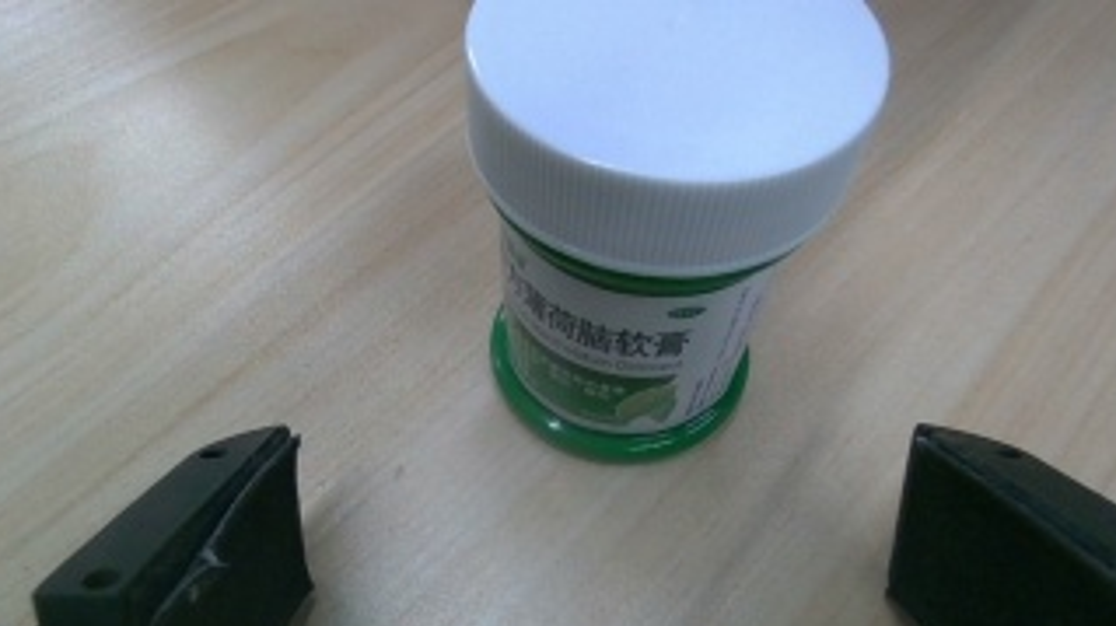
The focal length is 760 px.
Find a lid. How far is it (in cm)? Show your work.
Pixel: (669, 113)
Opposite edges: (470, 138), (862, 138)
Span in the image = 862 - 470 = 392 px
Physical span ≈ 3.5 cm
Distance from the camera = focal length · physical span / span in the image = 760 · 3.5 / 392 = 6.8 cm
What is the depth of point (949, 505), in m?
0.080
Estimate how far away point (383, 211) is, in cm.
13.3
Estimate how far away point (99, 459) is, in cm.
11.0
